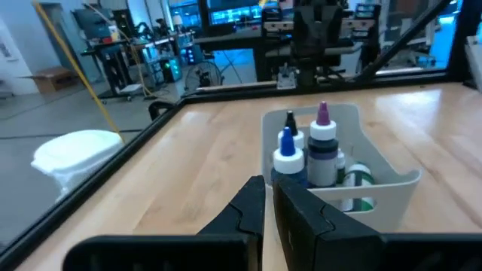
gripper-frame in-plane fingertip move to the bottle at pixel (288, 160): 3.0 cm to the right, then 3.8 cm down
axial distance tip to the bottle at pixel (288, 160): 10.2 cm
